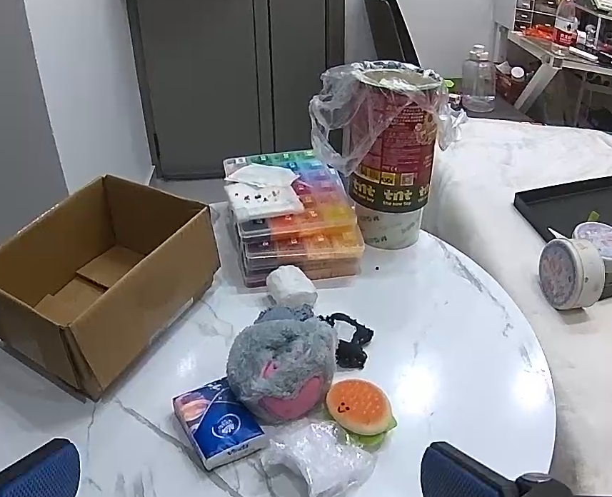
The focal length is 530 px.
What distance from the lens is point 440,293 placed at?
22.77 inches

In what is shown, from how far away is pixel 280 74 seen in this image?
2013mm

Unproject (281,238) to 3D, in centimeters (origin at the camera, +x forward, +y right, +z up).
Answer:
(57.3, -2.6, 1.1)

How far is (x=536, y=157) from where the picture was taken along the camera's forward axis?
4.650ft

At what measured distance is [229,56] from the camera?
195.3 cm

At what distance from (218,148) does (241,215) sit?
1.688 meters

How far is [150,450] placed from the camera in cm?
40.5

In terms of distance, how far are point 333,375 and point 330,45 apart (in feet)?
5.683

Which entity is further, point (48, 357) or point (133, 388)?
point (133, 388)

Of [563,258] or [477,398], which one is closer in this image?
[477,398]

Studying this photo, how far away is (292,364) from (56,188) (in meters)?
1.003

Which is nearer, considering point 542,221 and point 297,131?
point 542,221

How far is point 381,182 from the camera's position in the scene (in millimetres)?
589

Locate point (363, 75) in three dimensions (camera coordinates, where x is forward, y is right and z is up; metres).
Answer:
(0.553, 0.064, 0.187)

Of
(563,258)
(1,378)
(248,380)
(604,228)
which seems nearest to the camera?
(248,380)

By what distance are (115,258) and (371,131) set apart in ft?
1.073

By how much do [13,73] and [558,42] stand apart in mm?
1615

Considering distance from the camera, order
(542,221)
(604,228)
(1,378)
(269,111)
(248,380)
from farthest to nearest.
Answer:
(269,111) → (542,221) → (604,228) → (1,378) → (248,380)

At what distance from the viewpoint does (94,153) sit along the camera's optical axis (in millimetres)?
1406

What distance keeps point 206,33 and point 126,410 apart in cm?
175.8

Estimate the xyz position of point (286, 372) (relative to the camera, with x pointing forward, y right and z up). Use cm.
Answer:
(40.2, -1.4, -9.5)

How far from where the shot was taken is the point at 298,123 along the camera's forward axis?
84.52 inches

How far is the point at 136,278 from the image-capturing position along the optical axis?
0.447 metres
